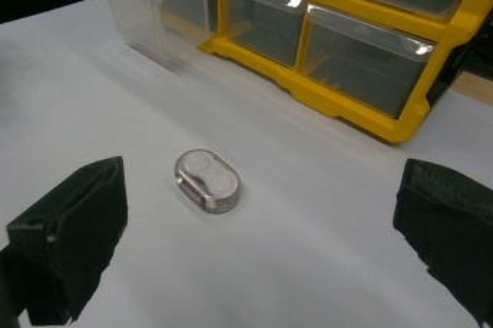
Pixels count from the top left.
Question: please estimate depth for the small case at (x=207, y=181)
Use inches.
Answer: It's roughly 10.2 in from the lens.

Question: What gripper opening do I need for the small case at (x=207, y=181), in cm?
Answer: 4.2 cm

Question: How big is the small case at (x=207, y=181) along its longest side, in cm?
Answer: Best guess, 6.4 cm.

